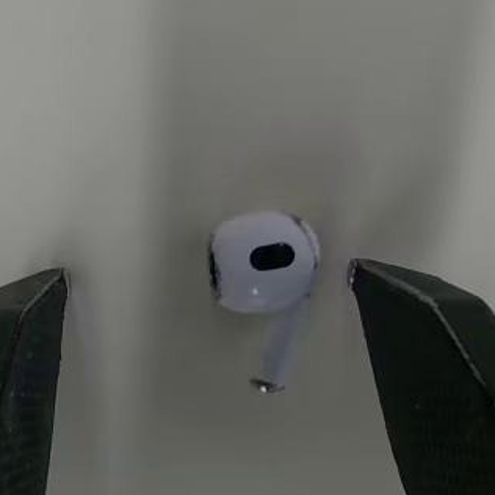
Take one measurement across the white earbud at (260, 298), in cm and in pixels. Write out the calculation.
Real span: about 1.7 cm
Edge pixels: (211, 287), (306, 310)
Span in pixels = sqrt((306 - 211)^2 + (310 - 287)^2) = 98 px
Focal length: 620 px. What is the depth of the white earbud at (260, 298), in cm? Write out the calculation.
Depth = focal length * real span / span in pixels = 620 * 1.7 / 98 = 10.8 cm
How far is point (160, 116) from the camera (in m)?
0.094
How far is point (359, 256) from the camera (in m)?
0.102
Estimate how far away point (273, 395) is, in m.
0.107
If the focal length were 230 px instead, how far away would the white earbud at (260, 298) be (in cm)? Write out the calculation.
Depth = focal length * real span / span in pixels = 230 * 1.7 / 98 = 4.0 cm
